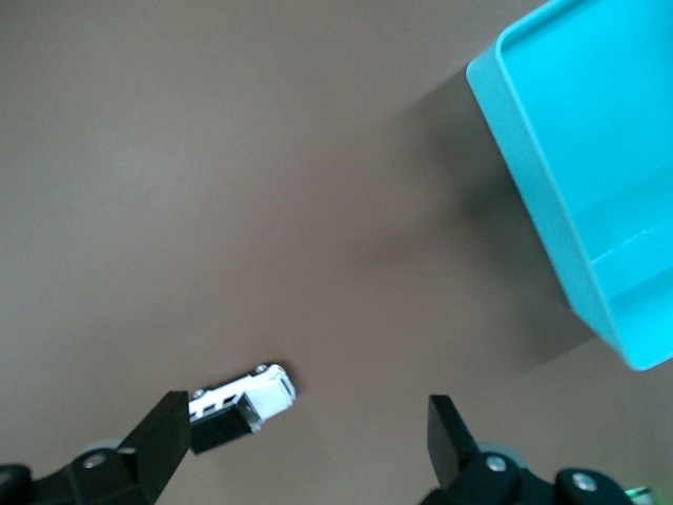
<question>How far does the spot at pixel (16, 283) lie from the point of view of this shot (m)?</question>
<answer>It's about 0.432 m away.</answer>
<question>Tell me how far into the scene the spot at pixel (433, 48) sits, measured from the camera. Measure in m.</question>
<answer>Roughly 0.381 m from the viewpoint.</answer>
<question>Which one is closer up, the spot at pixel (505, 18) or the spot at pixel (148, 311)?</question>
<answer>The spot at pixel (505, 18) is in front.</answer>
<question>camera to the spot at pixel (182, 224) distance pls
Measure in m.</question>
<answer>Depth: 0.420 m.</answer>
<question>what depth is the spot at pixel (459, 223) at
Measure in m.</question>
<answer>I'd estimate 0.428 m.</answer>
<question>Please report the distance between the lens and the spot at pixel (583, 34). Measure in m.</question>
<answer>0.381 m, roughly.</answer>
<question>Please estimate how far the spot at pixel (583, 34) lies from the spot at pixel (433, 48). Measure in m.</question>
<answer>Around 0.142 m, point to point.</answer>
